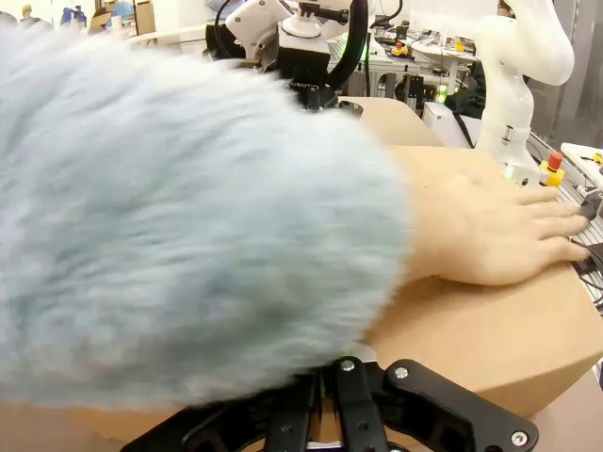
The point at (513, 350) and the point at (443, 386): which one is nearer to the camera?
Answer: point at (443, 386)
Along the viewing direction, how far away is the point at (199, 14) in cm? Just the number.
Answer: 301.0
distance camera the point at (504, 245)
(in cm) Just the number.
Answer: 18.8
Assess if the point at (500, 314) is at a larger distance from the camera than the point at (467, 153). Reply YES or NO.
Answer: NO
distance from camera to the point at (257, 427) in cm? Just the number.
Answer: 9.3
